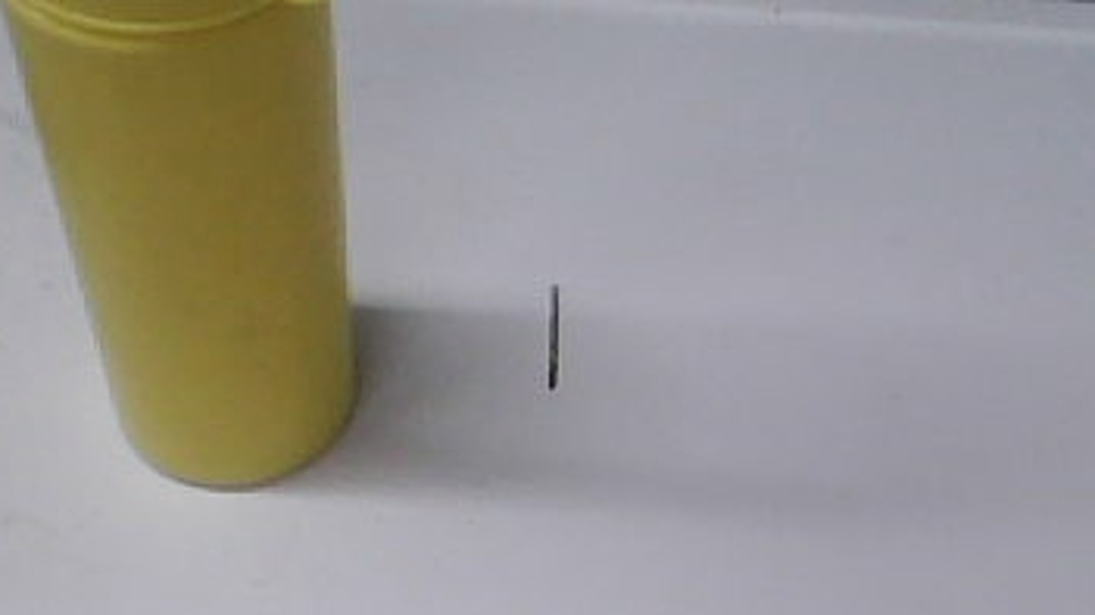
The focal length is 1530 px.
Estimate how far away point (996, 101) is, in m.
0.50
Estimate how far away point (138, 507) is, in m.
0.39
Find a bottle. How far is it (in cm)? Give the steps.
Location: (176, 126)
Edges: (44, 143), (336, 75)
Apparent size = sqrt((336 - 44)^2 + (143 - 75)^2) = 300 px
Real size: about 5.8 cm
Distance from the camera = focal length * real size / apparent size = 1530 * 5.8 / 300 = 29.6 cm
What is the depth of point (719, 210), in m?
0.46
